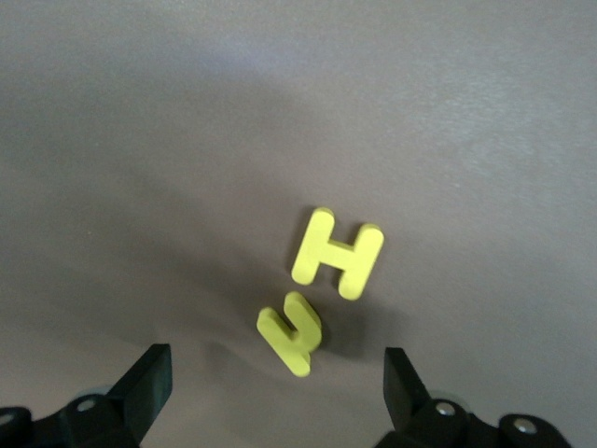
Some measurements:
Euclidean the point at column 384, row 268–the point at column 571, row 330 (inches) ... 3.5
dist the point at column 375, row 344 to the point at column 80, row 372 (inches) ... 5.6
the point at column 90, row 231–the point at column 48, row 407 distance (inches) ... 4.0
the point at column 80, row 372 depth (inches) ... 6.9
the point at column 48, row 407 camera distance (inches) ... 7.2
camera range to the point at column 31, row 70 (inches) ... 5.3
range to the point at column 571, row 330 (inches) ... 6.2
